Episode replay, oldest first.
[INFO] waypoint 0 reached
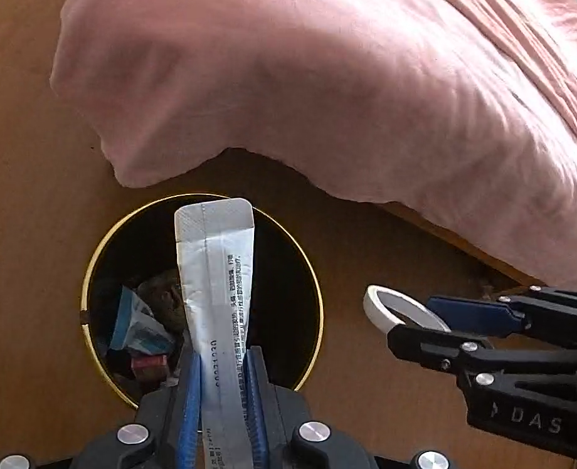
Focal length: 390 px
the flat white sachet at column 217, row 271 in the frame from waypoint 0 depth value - 14.2cm.
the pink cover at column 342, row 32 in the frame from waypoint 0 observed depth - 28.6cm.
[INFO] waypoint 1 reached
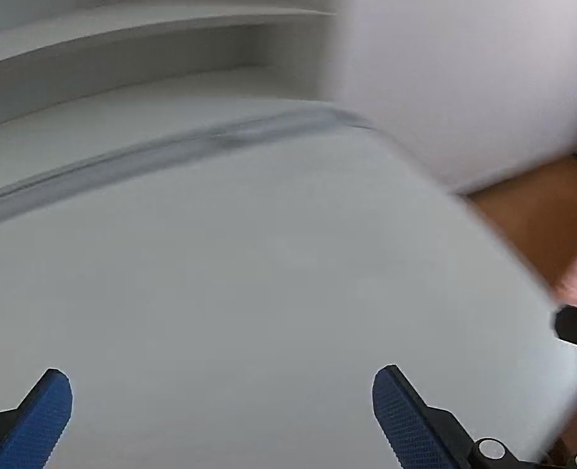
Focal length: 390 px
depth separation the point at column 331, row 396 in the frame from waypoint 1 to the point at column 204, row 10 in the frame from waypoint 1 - 13.3cm.
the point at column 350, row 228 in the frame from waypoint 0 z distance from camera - 77.9cm.
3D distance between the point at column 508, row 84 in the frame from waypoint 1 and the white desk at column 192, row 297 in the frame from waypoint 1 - 135.0cm.
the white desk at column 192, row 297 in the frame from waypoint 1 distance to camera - 25.3cm.
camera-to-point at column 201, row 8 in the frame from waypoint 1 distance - 36.3cm.
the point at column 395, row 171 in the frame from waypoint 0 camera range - 42.1cm.
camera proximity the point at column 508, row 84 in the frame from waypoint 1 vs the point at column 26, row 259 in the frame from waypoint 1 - The point at column 26, row 259 in the frame from waypoint 1.
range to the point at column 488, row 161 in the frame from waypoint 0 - 39.3cm.
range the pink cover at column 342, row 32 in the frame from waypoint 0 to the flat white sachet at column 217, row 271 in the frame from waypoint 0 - 24.2cm.
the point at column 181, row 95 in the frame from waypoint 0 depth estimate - 30.3cm.
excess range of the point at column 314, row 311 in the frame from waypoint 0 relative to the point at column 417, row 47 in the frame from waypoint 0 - 7.7cm.
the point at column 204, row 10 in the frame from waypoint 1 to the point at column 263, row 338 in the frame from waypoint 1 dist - 33.0cm.
